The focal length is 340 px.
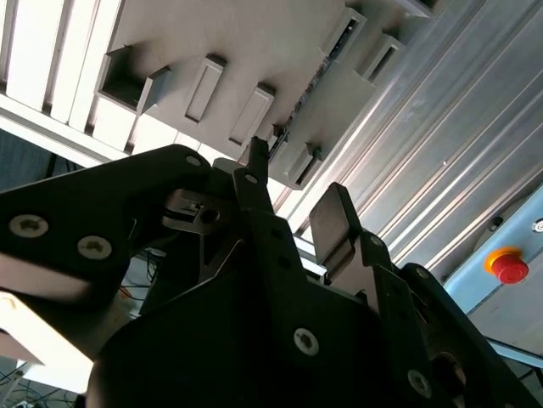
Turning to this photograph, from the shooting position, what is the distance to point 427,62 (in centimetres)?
27.9

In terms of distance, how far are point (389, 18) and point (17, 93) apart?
1.086 ft

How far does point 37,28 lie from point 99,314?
308mm

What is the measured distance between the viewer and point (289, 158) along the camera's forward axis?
32.3cm

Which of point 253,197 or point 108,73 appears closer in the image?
point 253,197

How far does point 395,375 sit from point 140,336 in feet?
0.17

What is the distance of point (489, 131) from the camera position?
310 millimetres

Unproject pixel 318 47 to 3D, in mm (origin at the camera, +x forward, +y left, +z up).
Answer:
(270, -39, 124)

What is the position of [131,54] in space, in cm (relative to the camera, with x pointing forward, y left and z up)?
(27.9, 11.7, 12.2)

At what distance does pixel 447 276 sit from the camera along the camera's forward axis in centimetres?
38.5

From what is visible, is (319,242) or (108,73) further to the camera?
(108,73)

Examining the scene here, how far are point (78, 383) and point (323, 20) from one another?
0.900ft

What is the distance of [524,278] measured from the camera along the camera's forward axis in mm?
359

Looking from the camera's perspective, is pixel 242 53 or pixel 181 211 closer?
pixel 181 211

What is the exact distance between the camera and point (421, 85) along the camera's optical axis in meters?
0.29

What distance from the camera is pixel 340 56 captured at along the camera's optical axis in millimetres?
255

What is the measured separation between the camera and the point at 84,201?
7.7 cm

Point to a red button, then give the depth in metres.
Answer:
[509,264], 0.322 metres
